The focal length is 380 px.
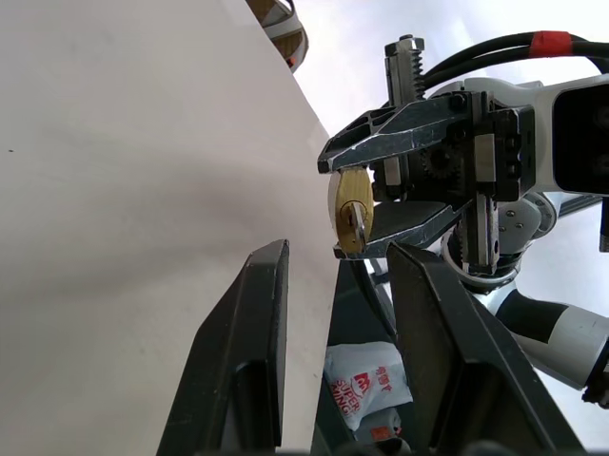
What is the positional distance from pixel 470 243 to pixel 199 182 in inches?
7.89

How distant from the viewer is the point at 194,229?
258 millimetres

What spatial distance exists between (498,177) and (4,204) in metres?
0.203

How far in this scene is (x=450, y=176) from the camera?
5.83 inches

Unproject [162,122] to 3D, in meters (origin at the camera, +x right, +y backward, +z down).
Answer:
(-0.106, -0.276, -0.079)

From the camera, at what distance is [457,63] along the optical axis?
0.550 feet

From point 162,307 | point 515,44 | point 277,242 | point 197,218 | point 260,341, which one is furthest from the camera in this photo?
point 197,218

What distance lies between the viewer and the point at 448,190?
15.1cm

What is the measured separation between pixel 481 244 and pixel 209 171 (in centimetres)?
21.8

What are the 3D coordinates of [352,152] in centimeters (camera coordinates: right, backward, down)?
(1.2, -9.6, -2.0)

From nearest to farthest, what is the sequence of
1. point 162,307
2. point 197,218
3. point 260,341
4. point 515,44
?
point 260,341 → point 515,44 → point 162,307 → point 197,218

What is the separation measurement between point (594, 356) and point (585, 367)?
1.0 cm

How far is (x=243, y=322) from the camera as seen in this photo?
6.8cm

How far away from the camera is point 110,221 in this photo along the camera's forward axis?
0.665ft

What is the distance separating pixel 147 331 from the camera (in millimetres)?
193

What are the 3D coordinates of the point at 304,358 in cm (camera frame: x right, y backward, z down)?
(-0.1, -30.3, 10.6)

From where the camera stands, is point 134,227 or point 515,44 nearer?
point 515,44

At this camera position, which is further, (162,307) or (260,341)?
(162,307)

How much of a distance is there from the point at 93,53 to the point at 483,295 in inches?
14.30

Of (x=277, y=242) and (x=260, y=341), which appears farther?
(x=277, y=242)

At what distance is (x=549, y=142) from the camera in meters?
0.145

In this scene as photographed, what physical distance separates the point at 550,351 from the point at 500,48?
26.2 cm

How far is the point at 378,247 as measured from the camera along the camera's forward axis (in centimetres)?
12.3
